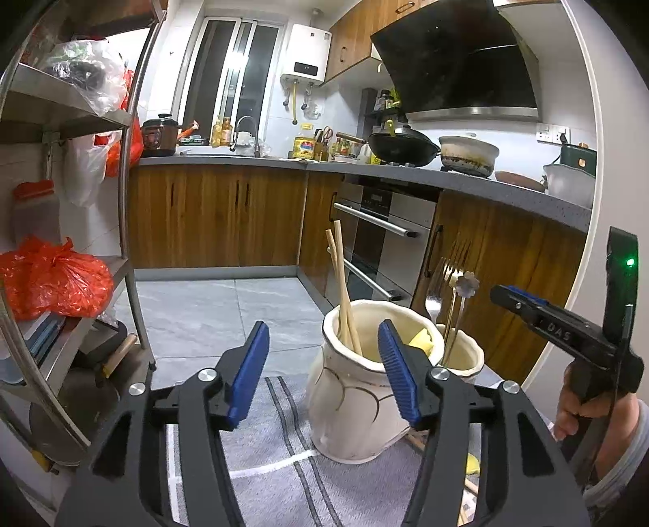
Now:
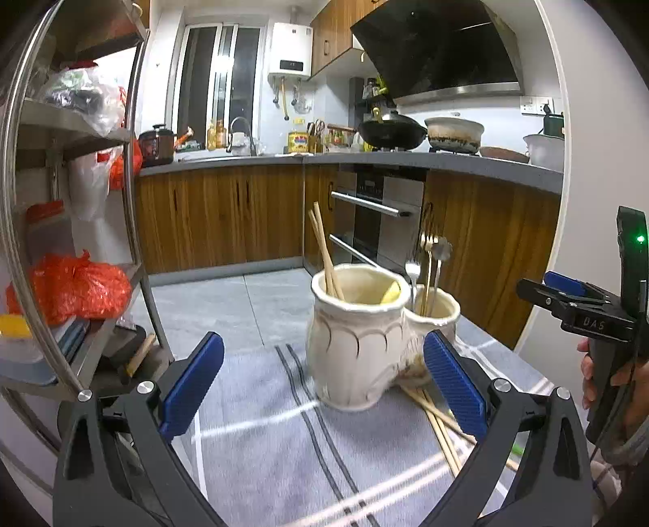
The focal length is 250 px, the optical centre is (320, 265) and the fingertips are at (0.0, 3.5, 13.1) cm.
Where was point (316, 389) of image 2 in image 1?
[313, 436]
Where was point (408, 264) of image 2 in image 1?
[428, 300]
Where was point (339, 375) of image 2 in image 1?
[347, 435]
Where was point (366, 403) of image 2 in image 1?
[369, 457]
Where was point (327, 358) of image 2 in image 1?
[336, 416]
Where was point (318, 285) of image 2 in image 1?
[332, 326]
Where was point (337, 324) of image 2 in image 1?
[354, 384]
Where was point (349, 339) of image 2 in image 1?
[367, 400]
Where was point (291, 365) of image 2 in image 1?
[284, 405]
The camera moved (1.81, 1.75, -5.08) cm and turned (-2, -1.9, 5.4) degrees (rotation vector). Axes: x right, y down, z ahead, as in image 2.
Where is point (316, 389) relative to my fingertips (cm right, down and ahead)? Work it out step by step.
Match in image 1: (313, 436)
Lens distortion: too large to triangulate
Depth by eye ≈ 24.4 cm
Right of the camera ≈ -0.4 cm
Down from the camera ≈ 13.2 cm
Offset = (right, down, depth) − fingertips = (-0.4, 13.2, 24.4) − (0.0, 3.5, 13.1) = (-0.4, 9.7, 11.3) cm
Is that point where the fingertips would close? no
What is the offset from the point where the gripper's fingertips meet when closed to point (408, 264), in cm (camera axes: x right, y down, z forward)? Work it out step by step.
Match in image 1: (428, 300)
Lens distortion: too large to triangulate
Depth by eye ≈ 29.3 cm
Right of the camera ≈ 10.7 cm
Down from the camera ≈ -0.2 cm
Offset = (right, down, depth) − fingertips = (10.7, -0.2, 29.3) − (0.0, 3.5, 13.1) = (10.7, -3.7, 16.2) cm
Is that point where the fingertips would close? no
